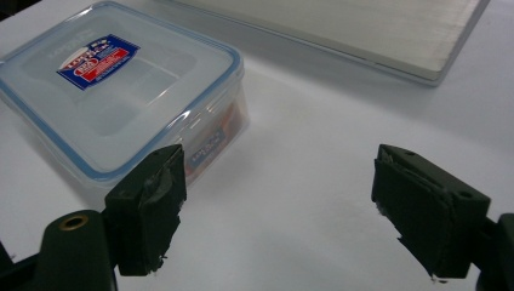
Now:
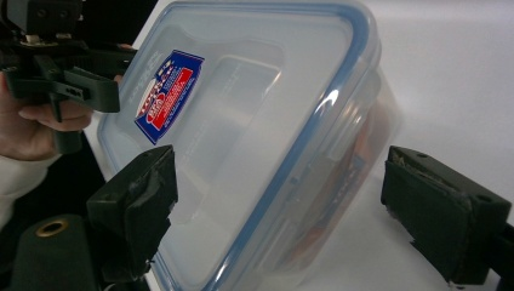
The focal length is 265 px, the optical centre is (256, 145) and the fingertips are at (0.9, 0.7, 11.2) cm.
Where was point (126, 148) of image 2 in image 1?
[42, 89]
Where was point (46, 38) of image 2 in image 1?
out of view
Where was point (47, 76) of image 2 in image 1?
out of view
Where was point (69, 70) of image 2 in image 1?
out of view
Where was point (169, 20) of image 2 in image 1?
[105, 11]
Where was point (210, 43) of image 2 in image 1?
[145, 39]
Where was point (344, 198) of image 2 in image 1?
[209, 155]
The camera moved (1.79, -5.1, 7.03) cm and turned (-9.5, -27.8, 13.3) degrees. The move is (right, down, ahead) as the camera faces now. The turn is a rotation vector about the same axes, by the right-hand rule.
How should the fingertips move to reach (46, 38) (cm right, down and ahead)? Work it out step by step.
Match in image 1: out of view, so can't triangulate
Estimated depth ≈ 23.2 cm
Right of the camera ≈ -18.6 cm
Down from the camera ≈ -9.5 cm
From the fingertips = (right, down, depth) − fingertips = (-18.6, -9.5, 23.2) − (0.9, 0.7, 11.2) = (-19.5, -10.2, 12.0) cm
Between the fingers? no
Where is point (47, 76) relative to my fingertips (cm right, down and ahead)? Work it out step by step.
Match in image 1: out of view, so can't triangulate
Estimated depth ≈ 18.7 cm
Right of the camera ≈ -14.9 cm
Down from the camera ≈ -4.9 cm
From the fingertips = (right, down, depth) − fingertips = (-14.9, -4.9, 18.7) − (0.9, 0.7, 11.2) = (-15.8, -5.6, 7.5) cm
Between the fingers? no
